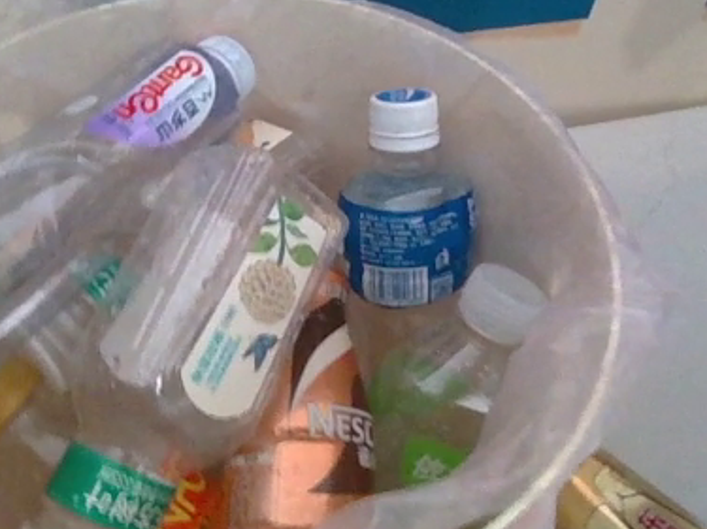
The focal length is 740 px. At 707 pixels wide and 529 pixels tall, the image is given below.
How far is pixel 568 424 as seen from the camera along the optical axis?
0.697ft

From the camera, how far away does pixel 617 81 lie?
0.717 m

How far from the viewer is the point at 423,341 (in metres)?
0.313

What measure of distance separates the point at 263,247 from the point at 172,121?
0.068 m

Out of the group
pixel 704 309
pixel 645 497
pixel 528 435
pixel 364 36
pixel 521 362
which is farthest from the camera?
pixel 704 309

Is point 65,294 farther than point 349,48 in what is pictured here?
No

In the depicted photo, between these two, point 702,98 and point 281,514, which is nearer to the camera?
point 281,514

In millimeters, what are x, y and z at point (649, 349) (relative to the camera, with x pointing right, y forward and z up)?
(93, 235, -27)

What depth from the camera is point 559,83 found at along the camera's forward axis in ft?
2.275

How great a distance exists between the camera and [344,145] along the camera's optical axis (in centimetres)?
36.1

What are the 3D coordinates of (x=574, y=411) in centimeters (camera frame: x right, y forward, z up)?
(6.3, 21.5, -4.2)

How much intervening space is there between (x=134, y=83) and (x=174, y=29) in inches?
2.02

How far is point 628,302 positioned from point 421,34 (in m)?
0.149

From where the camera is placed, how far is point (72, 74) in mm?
309

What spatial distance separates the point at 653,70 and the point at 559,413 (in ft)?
1.988

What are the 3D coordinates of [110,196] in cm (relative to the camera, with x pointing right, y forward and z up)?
(-9.2, 27.8, 2.6)

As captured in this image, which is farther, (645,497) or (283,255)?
(645,497)

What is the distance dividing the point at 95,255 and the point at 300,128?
0.119m

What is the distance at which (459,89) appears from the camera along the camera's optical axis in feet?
1.050

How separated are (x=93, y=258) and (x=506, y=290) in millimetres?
161

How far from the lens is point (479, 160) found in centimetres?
32.9

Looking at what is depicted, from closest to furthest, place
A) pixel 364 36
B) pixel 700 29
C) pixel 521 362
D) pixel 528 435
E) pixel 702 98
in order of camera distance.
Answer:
pixel 528 435 → pixel 521 362 → pixel 364 36 → pixel 700 29 → pixel 702 98

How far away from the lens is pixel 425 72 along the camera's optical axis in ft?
1.067
